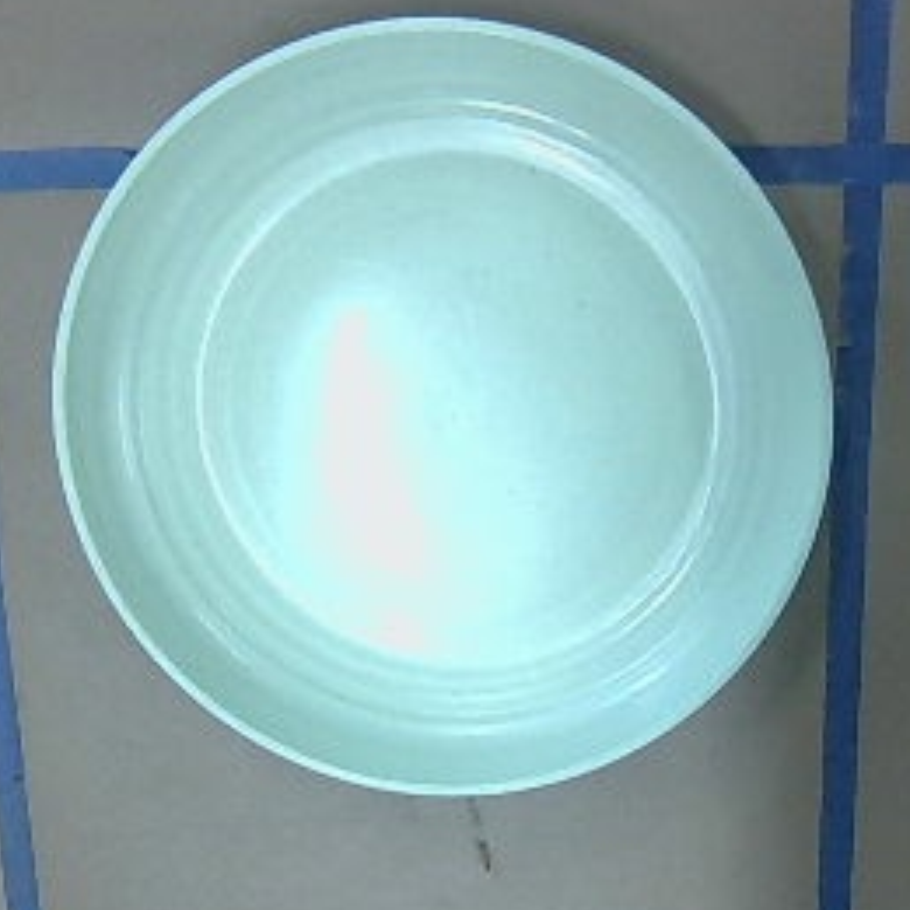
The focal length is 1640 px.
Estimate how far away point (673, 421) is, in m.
0.432
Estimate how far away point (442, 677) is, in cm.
45.0
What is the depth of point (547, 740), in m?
0.443
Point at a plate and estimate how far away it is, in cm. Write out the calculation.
Location: (446, 372)
Opposite edges: (54, 406), (831, 406)
Apparent span = 831 - 54 = 777 px
Actual span ≈ 19.7 cm
Depth = focal length * actual span / apparent span = 1640 * 19.7 / 777 = 41.6 cm
